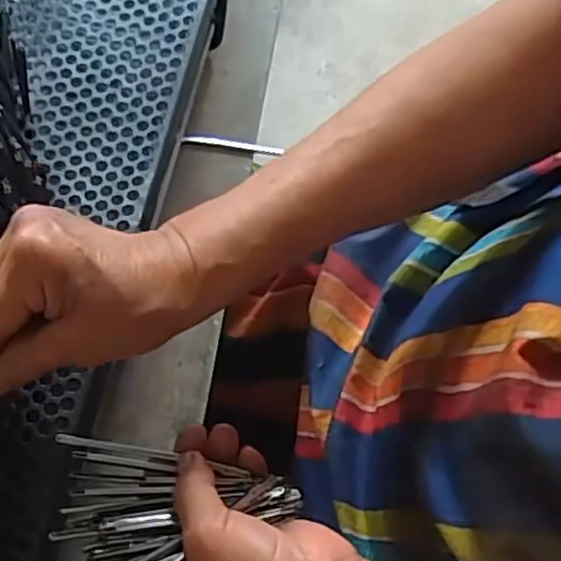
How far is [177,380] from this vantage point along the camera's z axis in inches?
18.51

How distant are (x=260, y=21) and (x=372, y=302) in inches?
10.77

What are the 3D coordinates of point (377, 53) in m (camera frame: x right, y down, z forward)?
(0.148, -0.368, 1.285)

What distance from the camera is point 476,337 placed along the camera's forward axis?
0.359 meters

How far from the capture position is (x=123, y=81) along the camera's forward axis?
1.596ft

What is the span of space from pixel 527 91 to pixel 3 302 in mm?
248

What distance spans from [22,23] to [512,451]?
414 mm

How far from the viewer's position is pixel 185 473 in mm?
334

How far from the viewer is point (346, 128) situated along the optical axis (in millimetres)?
350

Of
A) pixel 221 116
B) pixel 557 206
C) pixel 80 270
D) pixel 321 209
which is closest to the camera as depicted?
pixel 80 270

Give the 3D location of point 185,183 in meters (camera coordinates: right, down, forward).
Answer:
(-0.075, -0.072, 0.546)

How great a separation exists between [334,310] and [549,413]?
22.0cm

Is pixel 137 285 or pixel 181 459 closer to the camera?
pixel 137 285

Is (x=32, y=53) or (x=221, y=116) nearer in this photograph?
(x=32, y=53)

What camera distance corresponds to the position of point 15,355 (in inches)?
11.85

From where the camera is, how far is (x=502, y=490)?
30.0cm

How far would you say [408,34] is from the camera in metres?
1.308

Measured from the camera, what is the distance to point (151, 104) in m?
0.478

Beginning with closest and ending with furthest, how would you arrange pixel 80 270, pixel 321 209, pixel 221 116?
pixel 80 270
pixel 321 209
pixel 221 116

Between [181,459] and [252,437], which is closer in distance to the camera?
[181,459]

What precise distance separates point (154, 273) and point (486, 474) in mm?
169

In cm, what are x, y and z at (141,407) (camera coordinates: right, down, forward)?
(-9.4, 8.7, 45.5)

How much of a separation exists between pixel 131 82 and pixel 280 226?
0.213 meters
